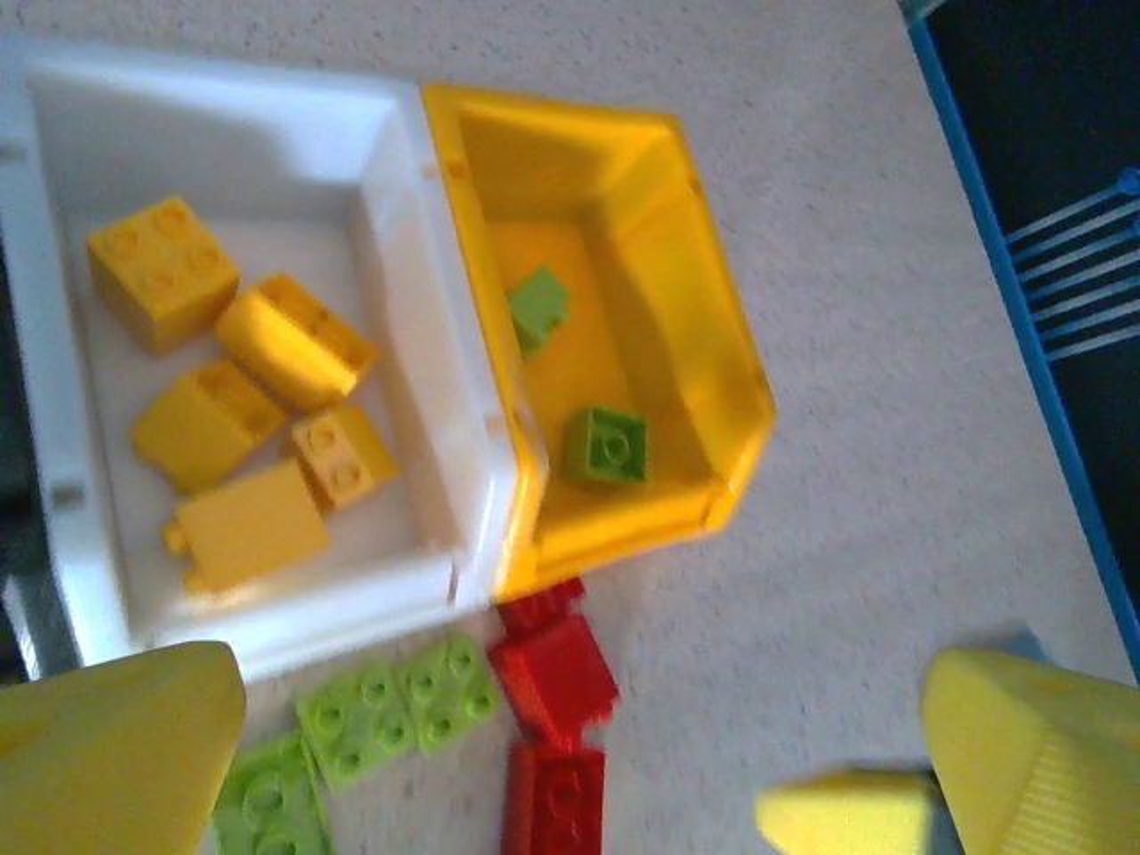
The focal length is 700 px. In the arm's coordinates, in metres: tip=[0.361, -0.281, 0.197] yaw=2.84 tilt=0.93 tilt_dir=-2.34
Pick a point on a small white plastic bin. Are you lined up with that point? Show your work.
Small white plastic bin: at (310, 170)
Going straight down, the gripper lands at: (312, 664)
Offset right in the image: about -0.028 m
Offset up in the image: about 0.171 m
Image right, in the arm's axes = (cos(yaw), sin(yaw)) = (cos(2.84), sin(2.84)) = (-0.955, 0.297)
Image up, in the arm's axes = (-sin(yaw), cos(yaw)) = (-0.297, -0.955)
Move = offset right * image right + offset up * image up = -0.028 * (-0.955, 0.297) + 0.171 * (-0.297, -0.955) = (-0.024, -0.172) m
Goal = tip + move = (0.361, -0.281) + (-0.024, -0.172) = (0.337, -0.453) m
Distance to move = sqrt((-0.024)^2 + (-0.172)^2) = 0.174 m
Lined up (within 0.02 m)? 0.174 >= 0.02, so no
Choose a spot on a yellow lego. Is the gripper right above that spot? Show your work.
Yellow lego: at (164, 275)
Going straight down, the gripper lands at: (312, 664)
Offset right in the image: about -0.066 m
Offset up in the image: about 0.115 m
Image right, in the arm's axes = (cos(yaw), sin(yaw)) = (cos(2.84), sin(2.84)) = (-0.955, 0.297)
Image up, in the arm's axes = (-sin(yaw), cos(yaw)) = (-0.297, -0.955)
Move = offset right * image right + offset up * image up = -0.066 * (-0.955, 0.297) + 0.115 * (-0.297, -0.955) = (0.029, -0.129) m
Goal = tip + move = (0.361, -0.281) + (0.029, -0.129) = (0.390, -0.410) m
Distance to move = sqrt(0.029^2 + (-0.129)^2) = 0.132 m
Lined up (within 0.02 m)? 0.132 >= 0.02, so no
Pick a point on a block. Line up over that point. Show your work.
Block: at (252, 526)
Going straight down, the gripper lands at: (312, 664)
Offset right in the image: about -0.029 m
Offset up in the image: about 0.041 m
Image right, in the arm's axes = (cos(yaw), sin(yaw)) = (cos(2.84), sin(2.84)) = (-0.955, 0.297)
Image up, in the arm's axes = (-sin(yaw), cos(yaw)) = (-0.297, -0.955)
Move = offset right * image right + offset up * image up = -0.029 * (-0.955, 0.297) + 0.041 * (-0.297, -0.955) = (0.016, -0.048) m
Goal = tip + move = (0.361, -0.281) + (0.016, -0.048) = (0.377, -0.329) m
Distance to move = sqrt(0.016^2 + (-0.048)^2) = 0.051 m
Lined up already (within 0.02 m)? 0.051 >= 0.02, so no
